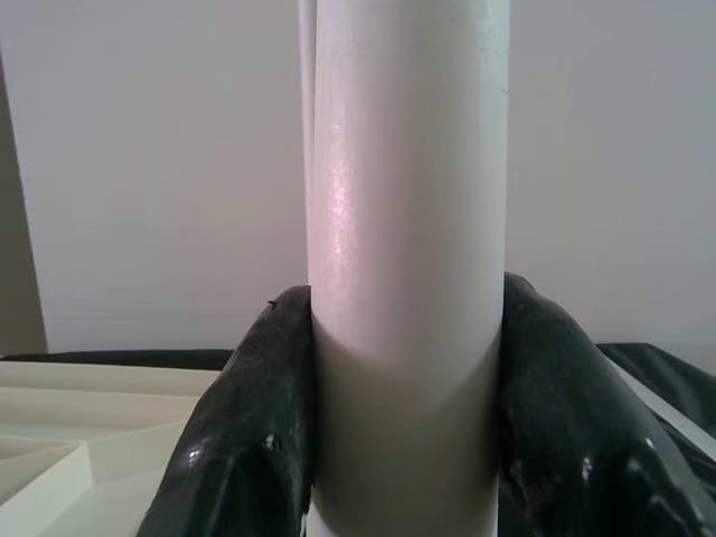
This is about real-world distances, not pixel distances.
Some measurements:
A straight line from point (500, 74) to point (358, 178) would be 2.7 cm long.
Point (222, 376) appears at a camera distance of 6.5 cm.
Measured in 3D, the distance from point (481, 133) to point (448, 417) is 4.3 cm.
Point (448, 417) lies at roughly 6.8 cm from the camera.
The actual distance between point (439, 228) and point (222, 376) is close to 3.8 cm.
The camera sees point (439, 228) at a depth of 6.6 cm.
From the lens, point (481, 133) is about 6.8 cm away.
